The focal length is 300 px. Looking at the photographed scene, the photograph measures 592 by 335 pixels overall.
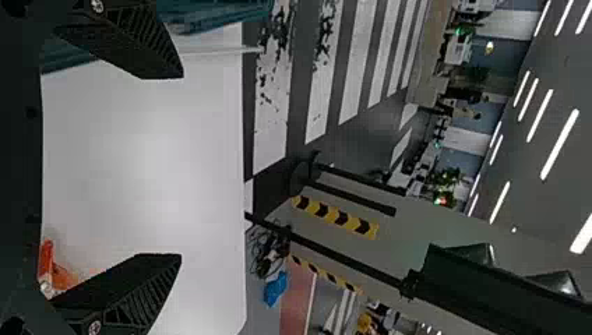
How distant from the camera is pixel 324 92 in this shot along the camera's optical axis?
8.806 ft

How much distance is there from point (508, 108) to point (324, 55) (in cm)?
1190.4

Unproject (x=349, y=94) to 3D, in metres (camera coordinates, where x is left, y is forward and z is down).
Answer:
(-0.577, 3.259, -0.775)

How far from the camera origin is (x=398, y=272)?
241.4cm

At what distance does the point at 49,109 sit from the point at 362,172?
471.1 cm

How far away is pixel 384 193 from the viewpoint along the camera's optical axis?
3.046m

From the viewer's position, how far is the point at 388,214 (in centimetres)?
230.2

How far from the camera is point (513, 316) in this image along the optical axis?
1393 mm

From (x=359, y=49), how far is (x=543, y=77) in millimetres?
7419

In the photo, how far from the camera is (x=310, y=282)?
3.999 m

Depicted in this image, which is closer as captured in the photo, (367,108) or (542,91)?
(367,108)

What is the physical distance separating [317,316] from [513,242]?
11.555 feet

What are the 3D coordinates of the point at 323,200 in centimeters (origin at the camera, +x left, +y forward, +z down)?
(-24.7, 276.5, 31.2)

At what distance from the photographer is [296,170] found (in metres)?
2.605

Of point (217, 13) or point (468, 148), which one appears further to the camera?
point (468, 148)

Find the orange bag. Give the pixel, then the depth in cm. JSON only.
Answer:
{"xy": [52, 268], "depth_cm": 36.3}

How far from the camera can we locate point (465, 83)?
41.409ft
